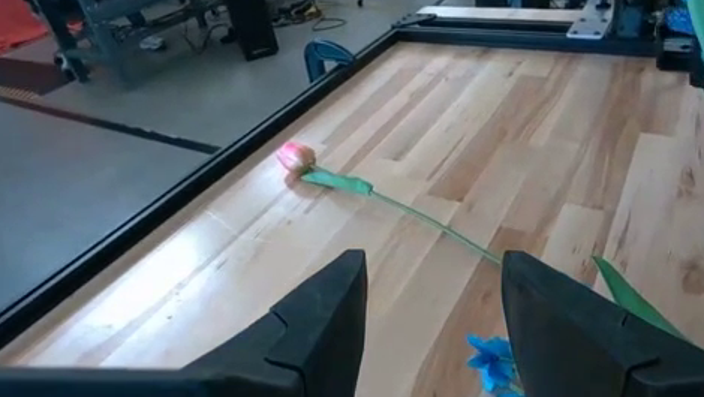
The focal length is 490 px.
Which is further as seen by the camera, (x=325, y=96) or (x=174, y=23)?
(x=174, y=23)

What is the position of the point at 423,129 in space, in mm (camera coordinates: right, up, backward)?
(86, 82, -576)

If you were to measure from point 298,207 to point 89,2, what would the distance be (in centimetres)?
336.7

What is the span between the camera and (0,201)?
2588 millimetres

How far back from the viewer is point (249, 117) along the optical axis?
2838 mm

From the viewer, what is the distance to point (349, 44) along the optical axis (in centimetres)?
350.2

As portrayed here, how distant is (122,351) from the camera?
392 mm

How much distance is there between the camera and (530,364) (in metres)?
0.09

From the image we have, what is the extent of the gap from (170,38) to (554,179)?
4.37 m

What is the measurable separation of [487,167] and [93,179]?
2553 millimetres

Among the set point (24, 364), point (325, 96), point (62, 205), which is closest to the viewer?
point (24, 364)

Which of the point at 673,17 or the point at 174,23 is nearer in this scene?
the point at 673,17

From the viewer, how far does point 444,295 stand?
0.37 m

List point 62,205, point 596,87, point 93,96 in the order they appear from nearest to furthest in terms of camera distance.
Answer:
point 596,87 < point 62,205 < point 93,96

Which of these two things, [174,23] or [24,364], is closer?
[24,364]

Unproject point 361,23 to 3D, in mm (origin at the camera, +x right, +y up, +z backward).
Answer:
(82, 1381, -3809)

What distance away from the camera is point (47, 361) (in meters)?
0.40

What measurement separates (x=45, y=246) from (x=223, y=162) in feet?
6.52

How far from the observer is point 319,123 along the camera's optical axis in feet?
2.08

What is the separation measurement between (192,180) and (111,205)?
2014 millimetres

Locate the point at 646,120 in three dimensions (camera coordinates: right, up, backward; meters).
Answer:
(0.322, 0.085, -0.501)

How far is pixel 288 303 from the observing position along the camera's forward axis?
78 mm

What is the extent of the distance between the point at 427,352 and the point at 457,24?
64.5 centimetres
